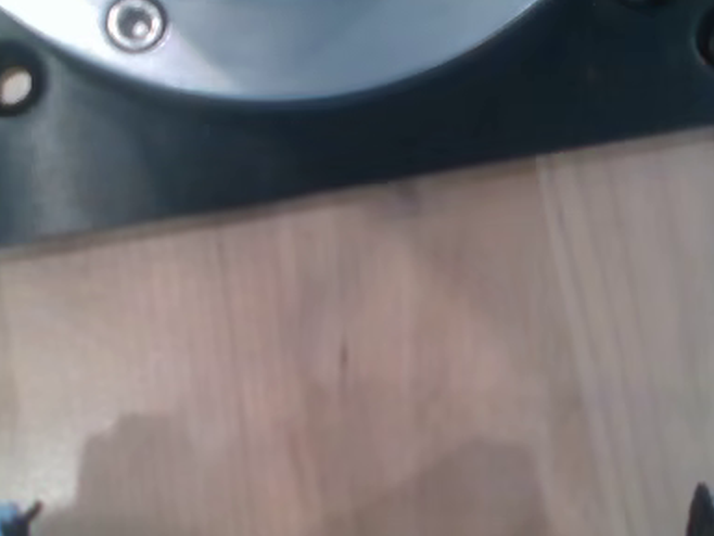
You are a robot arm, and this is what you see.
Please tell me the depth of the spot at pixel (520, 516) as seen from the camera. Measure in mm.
172 millimeters

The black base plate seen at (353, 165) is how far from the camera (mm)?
161 millimeters

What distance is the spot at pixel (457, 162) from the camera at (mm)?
170 millimeters

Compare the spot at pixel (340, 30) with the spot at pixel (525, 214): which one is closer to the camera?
the spot at pixel (340, 30)

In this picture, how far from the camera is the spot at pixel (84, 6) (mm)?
158 millimeters

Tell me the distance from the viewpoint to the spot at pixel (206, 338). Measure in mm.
174 millimeters

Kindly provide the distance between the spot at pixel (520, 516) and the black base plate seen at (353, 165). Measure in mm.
59 millimeters

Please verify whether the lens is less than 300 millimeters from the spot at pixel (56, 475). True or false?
true

